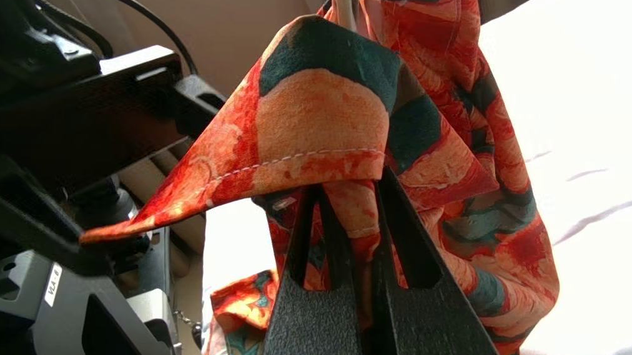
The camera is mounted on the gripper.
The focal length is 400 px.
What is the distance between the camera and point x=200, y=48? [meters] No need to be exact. 1.38
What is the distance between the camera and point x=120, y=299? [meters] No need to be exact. 0.43
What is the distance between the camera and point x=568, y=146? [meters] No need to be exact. 0.51
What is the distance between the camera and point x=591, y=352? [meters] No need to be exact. 0.34
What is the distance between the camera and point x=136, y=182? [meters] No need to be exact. 1.37
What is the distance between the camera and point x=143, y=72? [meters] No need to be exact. 0.21
